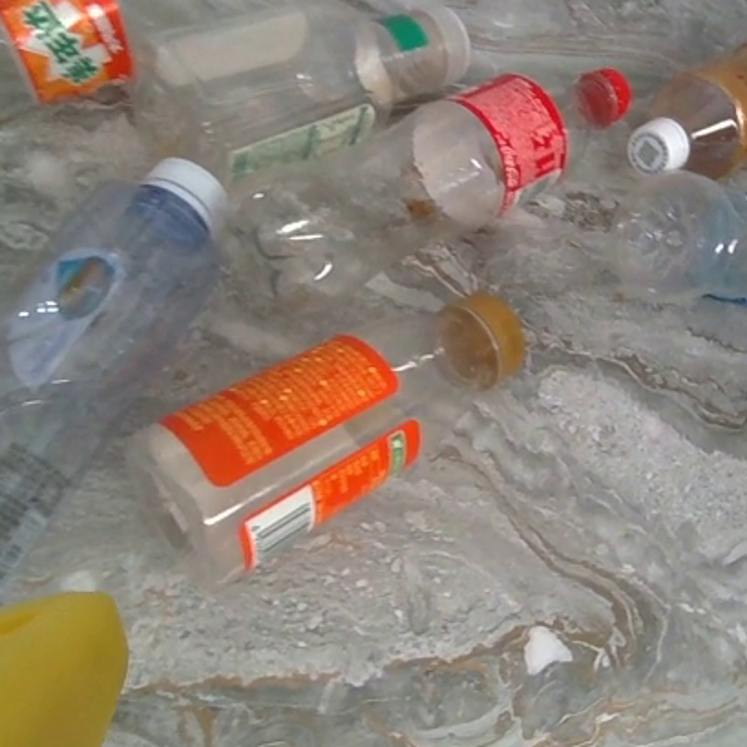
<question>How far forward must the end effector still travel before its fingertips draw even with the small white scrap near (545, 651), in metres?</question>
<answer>0.148 m.</answer>
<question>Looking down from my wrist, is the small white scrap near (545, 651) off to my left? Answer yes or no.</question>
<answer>No.</answer>
